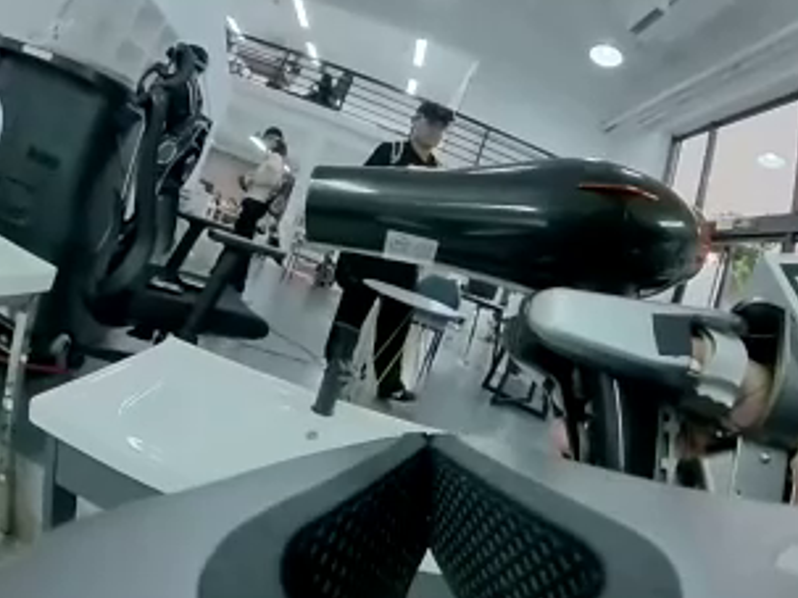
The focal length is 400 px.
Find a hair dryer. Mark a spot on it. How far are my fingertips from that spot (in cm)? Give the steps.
Where the fingertips would meet: at (450, 430), depth ≈ 11.0 cm
Hair dryer: at (496, 227), depth ≈ 19.3 cm
Ahead = object depth - fingertip depth = 19.3 - 11.0 = 8.3 cm
Right of the fingertips ≈ 2.8 cm
Down from the fingertips ≈ -6.3 cm
Total distance = sqrt(ahead^2 + right^2 + down^2) = sqrt(8.3^2 + 2.8^2 + (-6.3)^2) = 10.8 cm
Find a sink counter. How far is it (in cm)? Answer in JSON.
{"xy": [193, 407], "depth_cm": 55.5}
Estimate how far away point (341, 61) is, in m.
6.431
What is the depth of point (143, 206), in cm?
95.8
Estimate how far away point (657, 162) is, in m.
5.950
